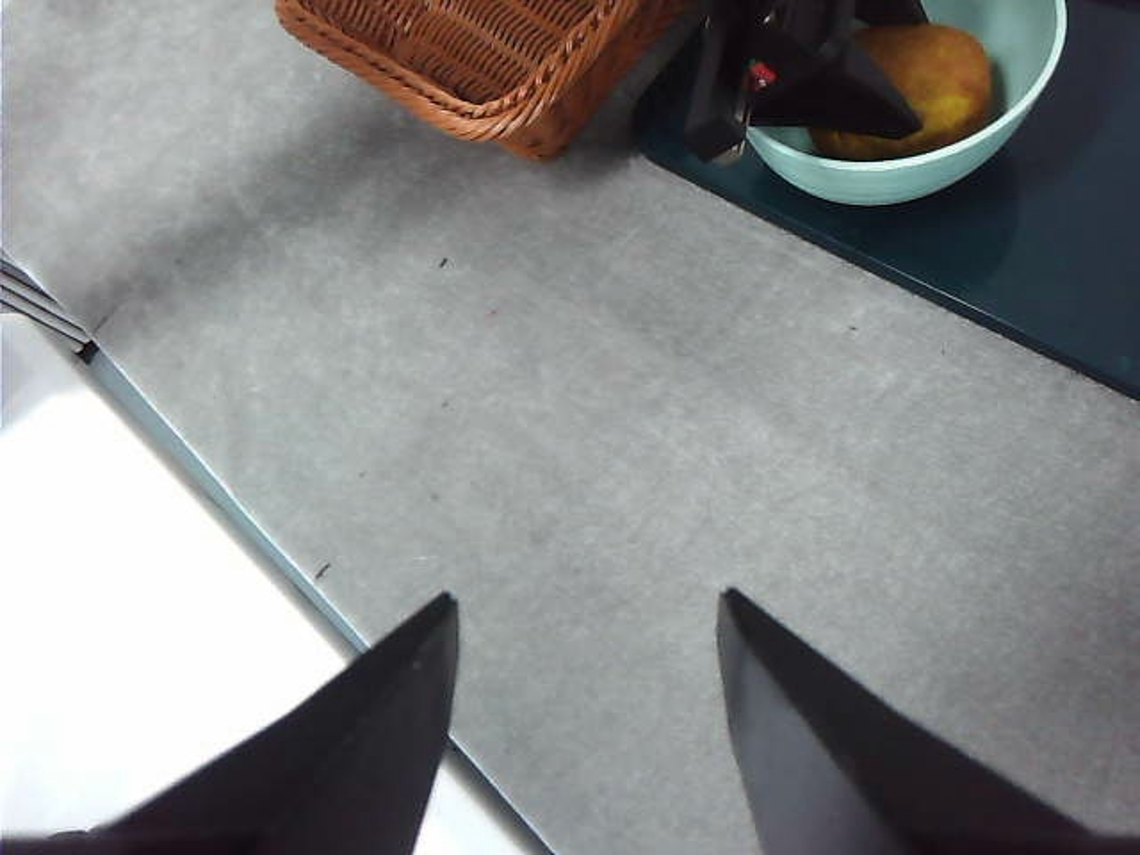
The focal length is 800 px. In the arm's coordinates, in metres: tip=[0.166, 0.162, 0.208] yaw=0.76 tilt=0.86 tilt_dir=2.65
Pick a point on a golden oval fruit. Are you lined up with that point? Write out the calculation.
Golden oval fruit: pixel (927, 82)
Going straight down, the gripper lands at: (762, 723)
Error right in the image ≈ 0.086 m
Error up in the image ≈ 0.216 m
Image right, in the arm's axes = (cos(yaw), sin(yaw)) = (cos(0.76), sin(0.76)) = (0.725, 0.689)
Image up, in the arm's axes = (-sin(yaw), cos(yaw)) = (-0.689, 0.725)
Move = error right × image right + error up × image up = 0.086 × (0.725, 0.689) + 0.216 × (-0.689, 0.725) = (-0.086, 0.216) m
Target = tip + move = (0.166, 0.162) + (-0.086, 0.216) = (0.080, 0.378) m
Length of the move = √((-0.086)² + 0.216²) = 0.232 m
Lined up (within 0.02 m)? 0.232 ≥ 0.02, so no
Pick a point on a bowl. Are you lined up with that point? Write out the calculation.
Bowl: pixel (903, 180)
Going straight down, the gripper lands at: (762, 723)
Error right in the image ≈ 0.073 m
Error up in the image ≈ 0.179 m
Image right, in the arm's axes = (cos(yaw), sin(yaw)) = (cos(0.76), sin(0.76)) = (0.725, 0.689)
Image up, in the arm's axes = (-sin(yaw), cos(yaw)) = (-0.689, 0.725)
Move = error right × image right + error up × image up = 0.073 × (0.725, 0.689) + 0.179 × (-0.689, 0.725) = (-0.070, 0.180) m
Target = tip + move = (0.166, 0.162) + (-0.070, 0.180) = (0.096, 0.342) m
Length of the move = √((-0.070)² + 0.180²) = 0.193 m
Lined up (within 0.02 m)? 0.193 ≥ 0.02, so no
